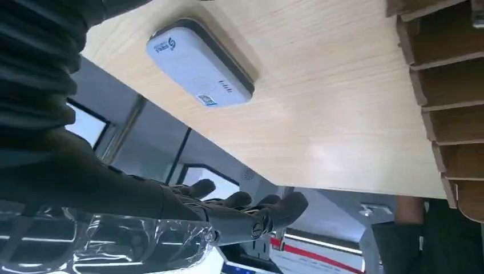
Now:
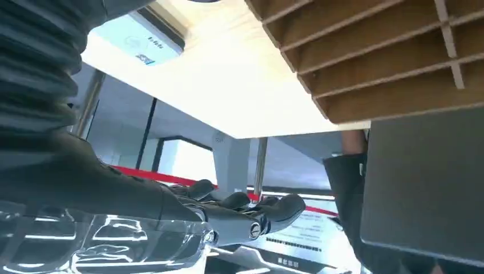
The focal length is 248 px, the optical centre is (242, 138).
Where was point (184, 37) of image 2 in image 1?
[255, 82]
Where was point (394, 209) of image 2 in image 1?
out of view
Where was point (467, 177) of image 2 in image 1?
out of view
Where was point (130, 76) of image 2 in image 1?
[182, 112]
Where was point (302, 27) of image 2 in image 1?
[464, 101]
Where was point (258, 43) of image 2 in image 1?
[340, 97]
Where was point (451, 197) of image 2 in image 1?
out of view
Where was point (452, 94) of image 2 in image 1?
out of view
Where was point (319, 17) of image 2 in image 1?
out of view
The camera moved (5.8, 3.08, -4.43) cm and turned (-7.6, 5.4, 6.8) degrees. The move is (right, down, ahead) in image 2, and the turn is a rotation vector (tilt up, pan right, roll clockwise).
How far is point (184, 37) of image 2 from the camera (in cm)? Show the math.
In image 1: (255, 82)
Lens distortion: small
Without the rotation = (255, 82) rotated by (7.6, -5.4, -6.8) degrees = (223, 46)
Parallax in x = 223 - 184 = 39 px
Pixels from centre = 223 - 242 = -19 px
Depth = (focal length · move right - pixels from centre · move ahead) / parallax = (248 · 5.8 - (-19) · (-4.43)) / 39 = (1438.4 - 84.17) / 39 = 1354.23 / 39 = 34.7 cm
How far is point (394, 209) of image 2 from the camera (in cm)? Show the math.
In image 1: out of view, so can't triangulate
Depth ≈ 24.5 cm
